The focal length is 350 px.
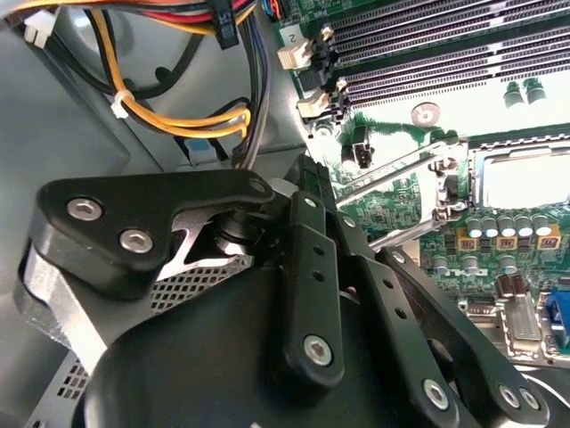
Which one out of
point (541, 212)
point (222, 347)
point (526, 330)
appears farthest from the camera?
point (526, 330)

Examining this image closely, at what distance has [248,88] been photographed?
0.169m

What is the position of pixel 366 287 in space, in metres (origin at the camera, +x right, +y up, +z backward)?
(0.022, -0.020, -0.095)

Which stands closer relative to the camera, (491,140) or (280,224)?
(280,224)

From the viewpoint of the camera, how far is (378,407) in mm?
68

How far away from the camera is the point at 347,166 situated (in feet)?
0.531

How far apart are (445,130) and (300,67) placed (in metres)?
0.068

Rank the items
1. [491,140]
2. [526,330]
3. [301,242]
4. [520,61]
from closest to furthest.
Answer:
1. [301,242]
2. [520,61]
3. [491,140]
4. [526,330]

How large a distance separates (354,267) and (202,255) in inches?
1.82

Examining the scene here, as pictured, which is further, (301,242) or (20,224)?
(20,224)

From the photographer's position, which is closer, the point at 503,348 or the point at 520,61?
the point at 520,61

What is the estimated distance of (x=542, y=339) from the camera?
21.4cm

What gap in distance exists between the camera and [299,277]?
80mm

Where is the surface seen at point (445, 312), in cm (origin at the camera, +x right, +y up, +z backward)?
(4.8, -3.0, -10.5)

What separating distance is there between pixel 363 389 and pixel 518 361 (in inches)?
6.80

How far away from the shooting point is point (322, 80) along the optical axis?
122 mm

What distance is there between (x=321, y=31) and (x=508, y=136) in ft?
0.288

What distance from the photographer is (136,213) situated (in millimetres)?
79

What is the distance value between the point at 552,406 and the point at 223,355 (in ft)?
0.677

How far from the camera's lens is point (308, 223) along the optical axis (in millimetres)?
110

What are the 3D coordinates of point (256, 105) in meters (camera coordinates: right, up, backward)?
(-0.011, 0.044, -0.146)

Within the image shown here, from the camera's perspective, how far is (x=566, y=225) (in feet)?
0.567
